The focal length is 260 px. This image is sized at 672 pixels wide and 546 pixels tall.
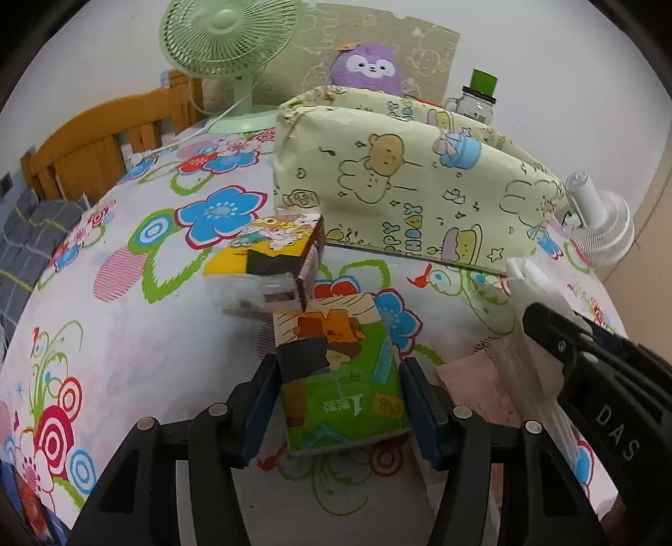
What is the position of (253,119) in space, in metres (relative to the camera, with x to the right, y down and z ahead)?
(-0.149, -0.303, 0.355)

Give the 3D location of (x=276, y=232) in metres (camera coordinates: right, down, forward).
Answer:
(-0.034, -0.033, 0.135)

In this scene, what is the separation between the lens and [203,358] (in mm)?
123

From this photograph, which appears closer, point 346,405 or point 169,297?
point 346,405

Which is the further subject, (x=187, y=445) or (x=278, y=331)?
(x=278, y=331)

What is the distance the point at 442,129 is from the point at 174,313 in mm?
188

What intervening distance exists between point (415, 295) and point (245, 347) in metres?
0.110

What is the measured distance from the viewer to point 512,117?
0.434 metres

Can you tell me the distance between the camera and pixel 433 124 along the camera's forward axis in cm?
21.8

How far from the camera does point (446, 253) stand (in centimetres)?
17.4

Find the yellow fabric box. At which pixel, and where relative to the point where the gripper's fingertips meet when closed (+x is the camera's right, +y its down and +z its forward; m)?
(412, 189), offset (0.042, -0.094, 0.005)

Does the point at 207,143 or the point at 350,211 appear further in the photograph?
the point at 207,143

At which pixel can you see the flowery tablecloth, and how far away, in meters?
[139, 328], 0.126 meters

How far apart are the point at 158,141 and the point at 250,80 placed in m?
0.340

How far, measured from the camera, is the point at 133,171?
259mm

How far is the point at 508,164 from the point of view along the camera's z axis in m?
0.113

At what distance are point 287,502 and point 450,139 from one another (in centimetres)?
19.4

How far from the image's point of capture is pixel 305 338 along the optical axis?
11.2 centimetres

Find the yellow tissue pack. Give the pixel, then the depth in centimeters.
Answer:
[269, 261], 11.2 centimeters

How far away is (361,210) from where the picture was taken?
152 millimetres

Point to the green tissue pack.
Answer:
(336, 370)
